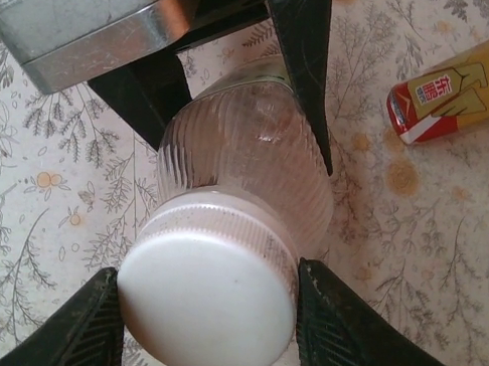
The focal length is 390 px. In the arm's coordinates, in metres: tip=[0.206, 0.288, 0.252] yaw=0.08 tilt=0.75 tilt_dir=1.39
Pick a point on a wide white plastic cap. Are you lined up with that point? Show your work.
Wide white plastic cap: pixel (209, 304)
Where the gripper would land, going straight down: (207, 282)
Offset right in the image ~ -0.003 m
Offset up in the image ~ -0.004 m
Image right, in the arm's axes = (cos(yaw), sin(yaw)) = (cos(0.08), sin(0.08)) = (0.997, 0.080)
Image up, in the arm's axes = (-sin(yaw), cos(yaw)) = (-0.080, 0.997)
Move = offset right * image right + offset up * image up = -0.003 * (0.997, 0.080) + (-0.004) * (-0.080, 0.997) = (-0.003, -0.004) m
New position = tip + move = (0.206, 0.288) + (-0.003, -0.004) = (0.203, 0.284) m
Distance to move = sqrt((-0.003)**2 + (-0.004)**2) = 0.005 m
Lined up (within 0.02 m)? 0.005 < 0.02, so yes
